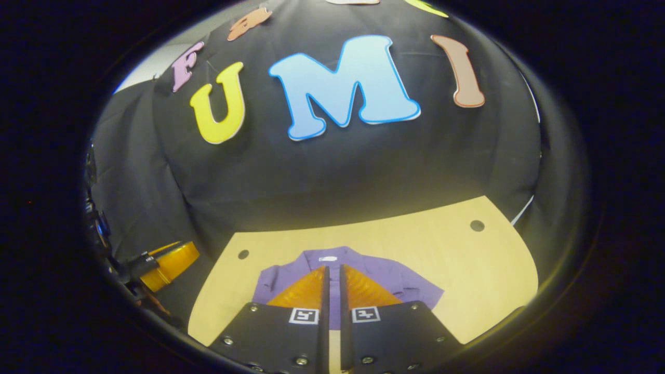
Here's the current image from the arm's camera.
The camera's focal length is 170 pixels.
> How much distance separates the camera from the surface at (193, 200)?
~0.649m
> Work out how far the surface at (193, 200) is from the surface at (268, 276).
~0.639m
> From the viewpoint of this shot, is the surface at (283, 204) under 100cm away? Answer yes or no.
yes
